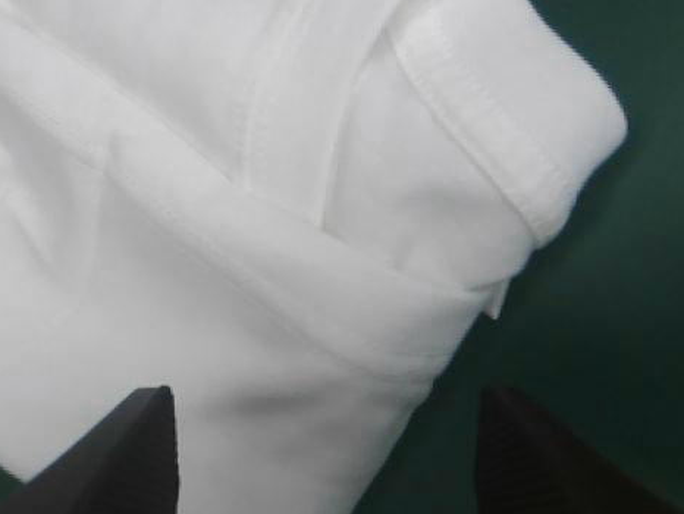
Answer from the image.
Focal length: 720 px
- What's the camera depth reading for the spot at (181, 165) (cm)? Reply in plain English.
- Judging by eye, the spot at (181, 165) is 16.7 centimetres from the camera.
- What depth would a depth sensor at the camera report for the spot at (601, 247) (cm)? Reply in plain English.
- The spot at (601, 247) is at a depth of 15.6 centimetres.
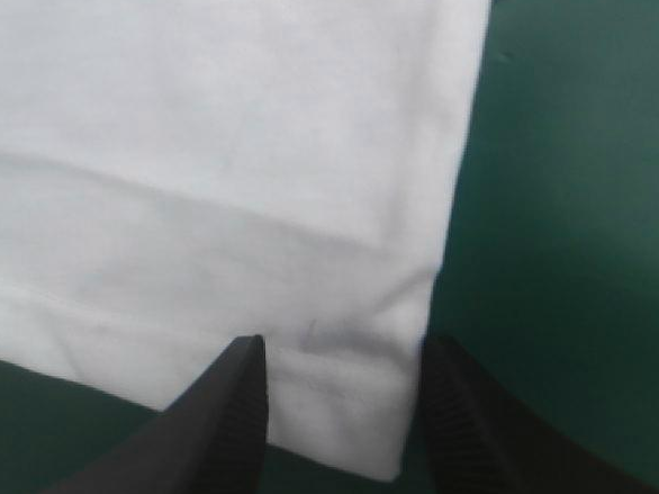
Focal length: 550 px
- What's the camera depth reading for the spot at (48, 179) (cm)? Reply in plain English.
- Judging by eye, the spot at (48, 179) is 13.1 centimetres from the camera.
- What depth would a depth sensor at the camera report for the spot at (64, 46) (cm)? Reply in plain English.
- The spot at (64, 46) is at a depth of 12.0 centimetres.
